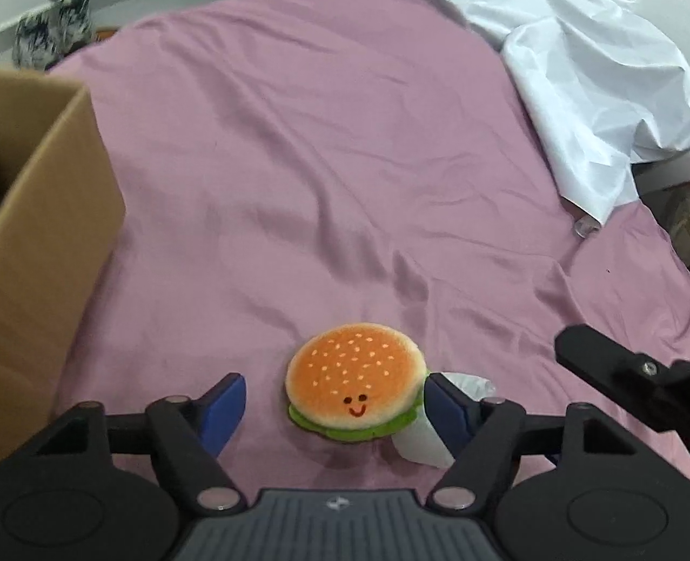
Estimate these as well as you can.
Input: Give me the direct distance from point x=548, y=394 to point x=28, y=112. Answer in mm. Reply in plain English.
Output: The vector from point x=548, y=394 to point x=28, y=112 has a length of 292mm.
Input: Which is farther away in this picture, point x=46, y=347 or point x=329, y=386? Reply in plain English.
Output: As for point x=46, y=347 and point x=329, y=386, the farther away is point x=329, y=386.
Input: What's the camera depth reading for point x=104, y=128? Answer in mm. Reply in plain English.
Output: Relative to the camera, point x=104, y=128 sits at a depth of 190mm.
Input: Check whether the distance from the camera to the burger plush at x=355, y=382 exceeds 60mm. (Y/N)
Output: Y
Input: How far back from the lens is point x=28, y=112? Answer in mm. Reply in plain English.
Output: Judging by eye, point x=28, y=112 is 103mm from the camera.
